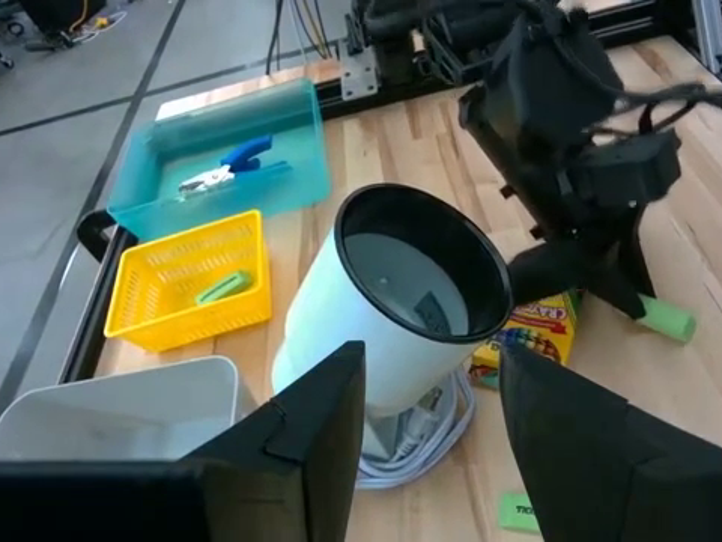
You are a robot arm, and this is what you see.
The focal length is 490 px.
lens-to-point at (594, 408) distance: 7.0 centimeters.
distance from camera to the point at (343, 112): 74.1 centimeters.
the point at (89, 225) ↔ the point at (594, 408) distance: 74.7 centimeters.
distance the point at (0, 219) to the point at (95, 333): 248.4 centimeters.
